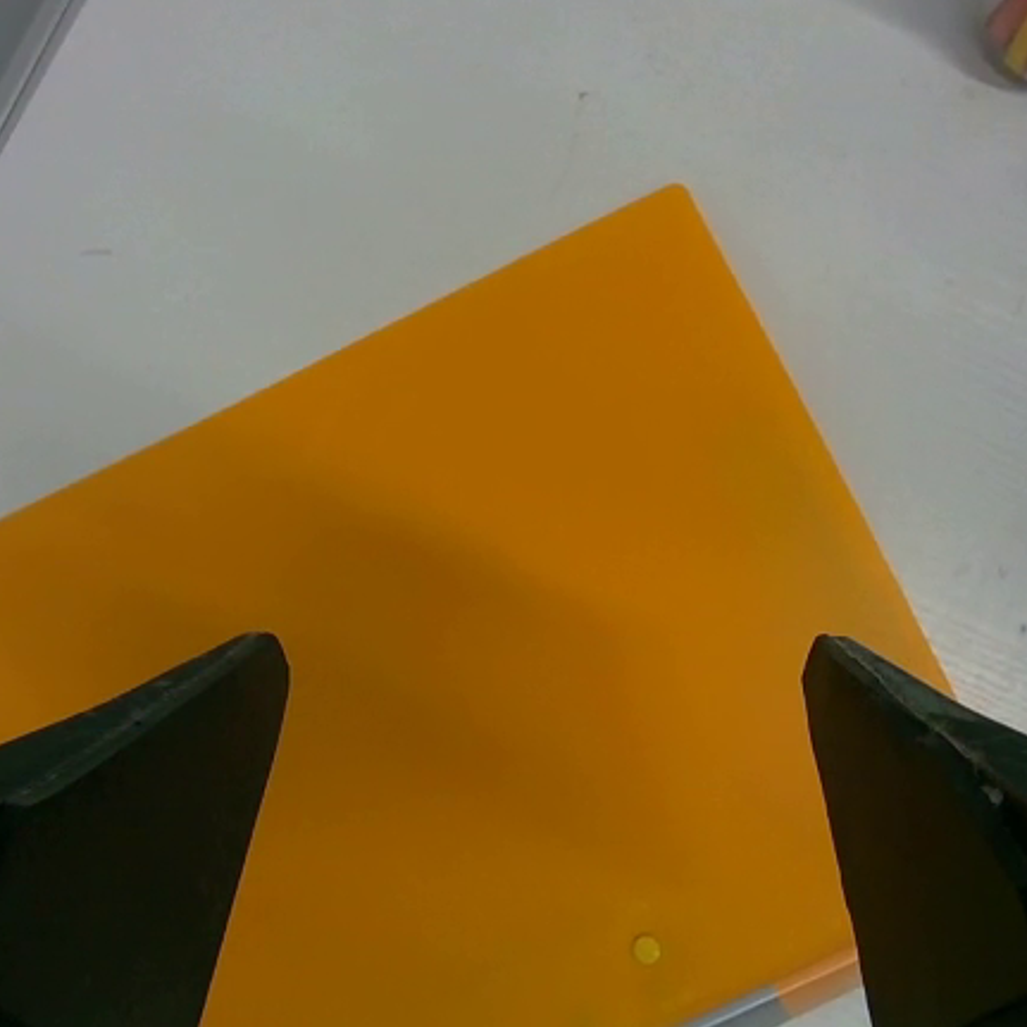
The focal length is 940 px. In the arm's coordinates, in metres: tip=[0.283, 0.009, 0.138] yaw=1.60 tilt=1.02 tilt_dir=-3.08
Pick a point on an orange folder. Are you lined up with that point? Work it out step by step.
Orange folder: at (546, 534)
Spot straight below the gripper: (581, 668)
Offset right in the picture ≈ -0.011 m
Offset up in the picture ≈ 0.040 m
Picture right, in the arm's axes = (cos(yaw), sin(yaw)) = (cos(1.60), sin(1.60)) = (-0.029, 1.000)
Picture up, in the arm's axes = (-sin(yaw), cos(yaw)) = (-1.000, -0.029)
Move = offset right × picture right + offset up × picture up = -0.011 × (-0.029, 1.000) + 0.040 × (-1.000, -0.029) = (-0.040, -0.012) m
New position = tip + move = (0.283, 0.009) + (-0.040, -0.012) = (0.243, -0.003) m
Length of the move = √((-0.040)² + (-0.012)²) = 0.042 m
Lined up (within 0.02 m)? 0.042 ≥ 0.02, so no
